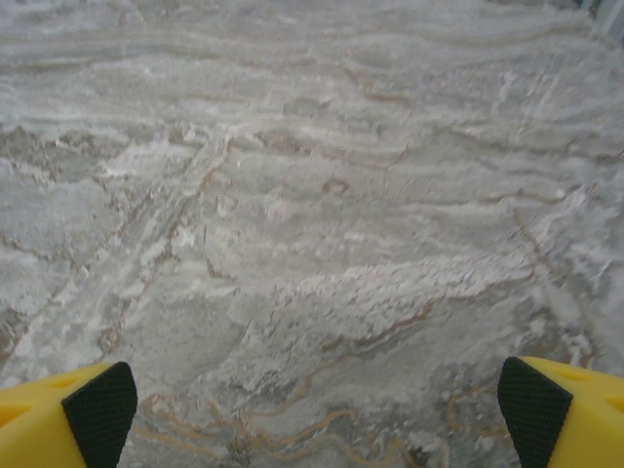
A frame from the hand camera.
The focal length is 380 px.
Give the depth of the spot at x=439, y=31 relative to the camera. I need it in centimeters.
The spot at x=439, y=31 sits about 32 centimeters away.
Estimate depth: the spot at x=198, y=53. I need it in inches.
Approximately 12 inches.
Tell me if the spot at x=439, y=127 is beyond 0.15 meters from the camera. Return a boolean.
True
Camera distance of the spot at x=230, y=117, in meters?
About 0.26 meters.
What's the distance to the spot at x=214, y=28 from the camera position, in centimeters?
It's about 33 centimeters away.
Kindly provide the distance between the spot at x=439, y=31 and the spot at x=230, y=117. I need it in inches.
Somewhere around 8 inches.
